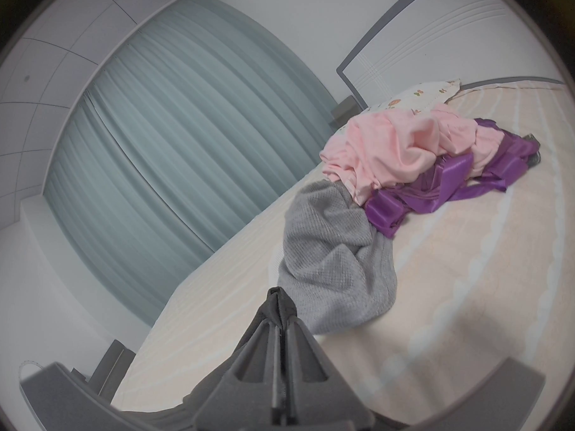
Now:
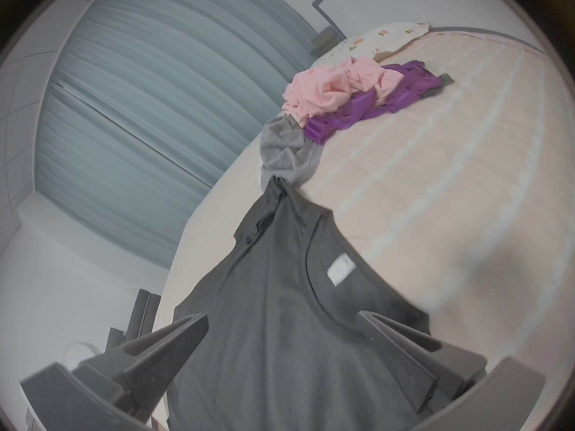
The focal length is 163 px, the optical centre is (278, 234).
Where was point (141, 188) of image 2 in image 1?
[140, 235]
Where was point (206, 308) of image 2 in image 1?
out of view
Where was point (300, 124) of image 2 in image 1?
[357, 200]
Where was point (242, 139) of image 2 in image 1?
[254, 207]
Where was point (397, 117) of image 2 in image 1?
[512, 200]
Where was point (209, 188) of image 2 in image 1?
[210, 253]
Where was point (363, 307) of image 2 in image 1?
out of view
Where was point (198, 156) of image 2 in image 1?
[204, 216]
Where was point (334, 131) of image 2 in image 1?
[407, 216]
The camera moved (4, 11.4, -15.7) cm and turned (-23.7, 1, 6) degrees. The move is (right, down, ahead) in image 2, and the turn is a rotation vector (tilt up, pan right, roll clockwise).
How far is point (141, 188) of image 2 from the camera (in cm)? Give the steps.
In image 1: (140, 235)
Lens distortion: too large to triangulate
Estimated depth: about 138.4 cm
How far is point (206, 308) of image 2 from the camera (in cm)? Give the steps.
In image 1: out of view, so can't triangulate
Estimated depth: about 33.5 cm
